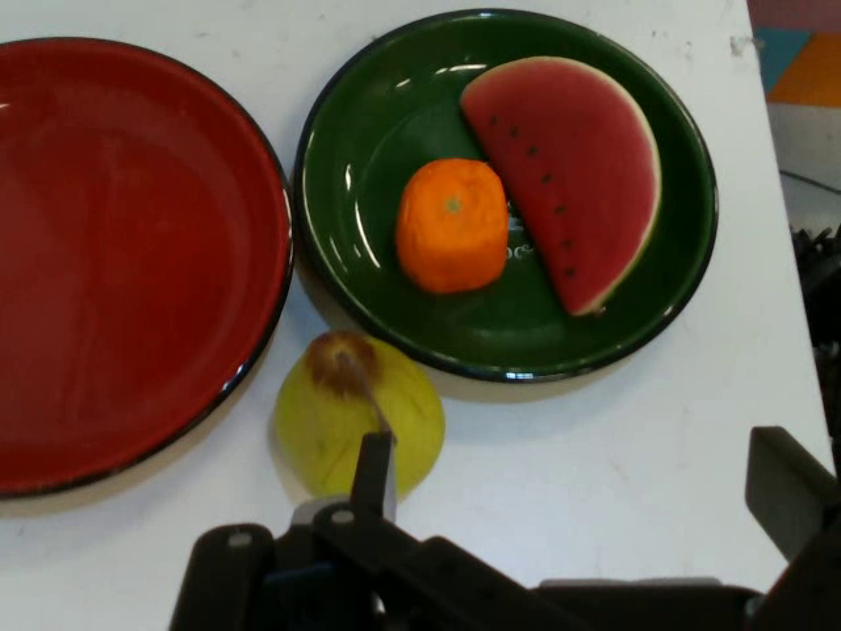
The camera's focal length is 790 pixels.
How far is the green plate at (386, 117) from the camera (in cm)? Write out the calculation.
Physical span ≈ 22.2 cm
Edge pixels: (295, 195), (715, 195)
Span in pixels = 715 − 295 = 420 px
Distance from the camera = focal length × physical span / span in pixels = 790 × 22.2 / 420 = 41.8 cm
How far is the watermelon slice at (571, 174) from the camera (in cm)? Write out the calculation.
Physical span ≈ 7.9 cm
Edge pixels: (516, 203), (652, 133)
Span in pixels = √((652 − 516)² + (203 − 133)²) = 153 px
Distance from the camera = focal length × physical span / span in pixels = 790 × 7.9 / 153 = 40.8 cm
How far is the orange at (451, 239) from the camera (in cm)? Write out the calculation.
Physical span ≈ 6.8 cm
Edge pixels: (451, 159), (451, 292)
Span in pixels = 292 − 159 = 133 px
Distance from the camera = focal length × physical span / span in pixels = 790 × 6.8 / 133 = 40.4 cm
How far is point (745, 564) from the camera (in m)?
0.38
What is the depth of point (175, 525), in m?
0.38
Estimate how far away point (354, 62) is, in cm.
44.5
